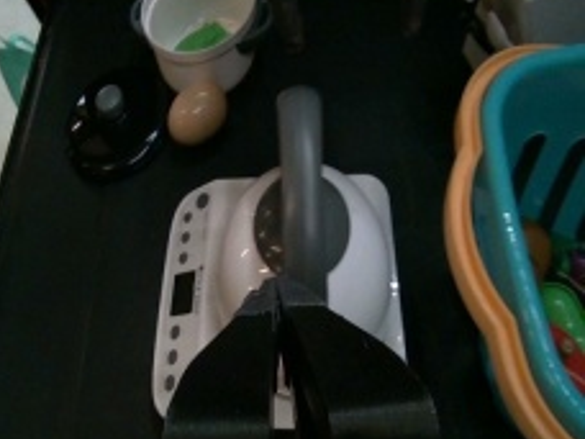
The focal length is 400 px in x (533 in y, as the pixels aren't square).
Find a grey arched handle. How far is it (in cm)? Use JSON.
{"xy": [298, 109], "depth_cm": 20.0}
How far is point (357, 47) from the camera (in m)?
0.447
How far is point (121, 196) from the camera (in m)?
0.397
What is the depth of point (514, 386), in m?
0.173
